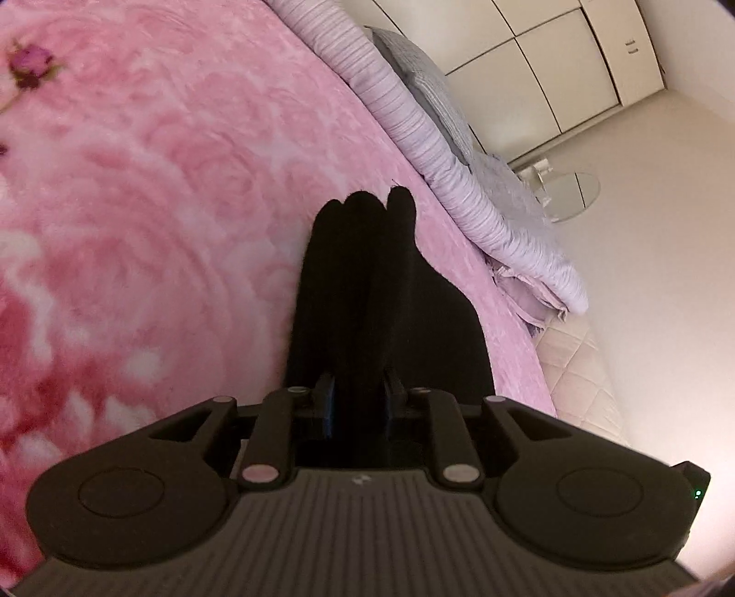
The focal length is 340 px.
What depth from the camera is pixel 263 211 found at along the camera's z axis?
8.90 inches

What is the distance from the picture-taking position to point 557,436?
0.071m

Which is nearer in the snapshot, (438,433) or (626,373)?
(438,433)

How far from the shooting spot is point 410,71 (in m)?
0.710

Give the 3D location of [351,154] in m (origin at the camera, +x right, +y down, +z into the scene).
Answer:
(-0.014, -0.211, 0.489)

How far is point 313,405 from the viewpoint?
101mm

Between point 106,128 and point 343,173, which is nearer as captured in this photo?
point 106,128

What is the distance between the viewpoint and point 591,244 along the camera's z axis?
158.3 cm

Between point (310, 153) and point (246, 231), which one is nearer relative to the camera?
point (246, 231)

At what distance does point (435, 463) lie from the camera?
0.064m

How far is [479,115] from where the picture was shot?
2.093m

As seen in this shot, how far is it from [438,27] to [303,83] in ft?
6.163

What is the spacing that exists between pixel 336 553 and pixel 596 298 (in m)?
1.806

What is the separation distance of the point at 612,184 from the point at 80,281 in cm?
242.5

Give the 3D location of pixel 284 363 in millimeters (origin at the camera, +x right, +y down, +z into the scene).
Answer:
(-41, 37, 174)

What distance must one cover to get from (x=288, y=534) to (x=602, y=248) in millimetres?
2013

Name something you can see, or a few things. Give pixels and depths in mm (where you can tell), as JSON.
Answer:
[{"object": "black garment", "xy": [367, 285]}, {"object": "round glass table", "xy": [570, 193]}, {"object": "pink rose blanket", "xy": [161, 206], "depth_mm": 148}]

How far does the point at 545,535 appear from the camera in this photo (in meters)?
0.039
